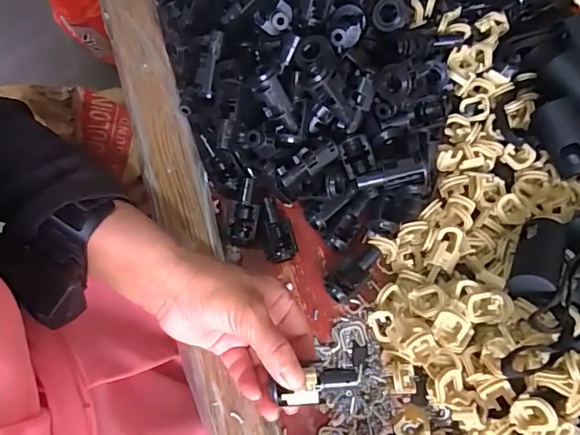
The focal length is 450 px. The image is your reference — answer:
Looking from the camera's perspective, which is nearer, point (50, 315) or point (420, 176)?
point (50, 315)

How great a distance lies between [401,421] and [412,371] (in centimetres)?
3.8

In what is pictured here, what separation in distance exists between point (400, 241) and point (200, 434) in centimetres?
25.3

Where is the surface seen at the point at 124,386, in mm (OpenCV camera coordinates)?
(-133, 136, 351)

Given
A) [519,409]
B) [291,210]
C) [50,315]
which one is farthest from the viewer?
[291,210]

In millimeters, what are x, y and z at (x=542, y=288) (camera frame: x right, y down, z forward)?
(175, 49, 325)

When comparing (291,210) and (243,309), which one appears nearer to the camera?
(243,309)

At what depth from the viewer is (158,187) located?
0.368 m

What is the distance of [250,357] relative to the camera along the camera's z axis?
30.2cm

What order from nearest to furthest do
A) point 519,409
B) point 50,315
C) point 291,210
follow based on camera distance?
point 50,315 → point 519,409 → point 291,210

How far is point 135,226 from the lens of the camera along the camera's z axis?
276 millimetres

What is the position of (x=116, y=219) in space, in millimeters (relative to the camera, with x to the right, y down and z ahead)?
(-111, 1, 276)

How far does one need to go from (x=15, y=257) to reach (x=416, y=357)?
11.17 inches

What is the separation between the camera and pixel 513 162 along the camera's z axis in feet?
1.320

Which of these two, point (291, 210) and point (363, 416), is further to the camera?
point (291, 210)

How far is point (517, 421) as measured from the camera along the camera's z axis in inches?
12.46

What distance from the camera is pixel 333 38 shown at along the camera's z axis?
1.137 ft

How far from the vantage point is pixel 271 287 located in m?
0.292

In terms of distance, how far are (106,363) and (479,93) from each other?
1.293 feet

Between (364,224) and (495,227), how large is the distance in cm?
10.7

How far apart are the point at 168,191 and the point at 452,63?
285 millimetres

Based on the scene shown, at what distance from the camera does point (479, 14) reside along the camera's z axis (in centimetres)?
42.8

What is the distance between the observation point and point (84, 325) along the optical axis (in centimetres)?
33.7
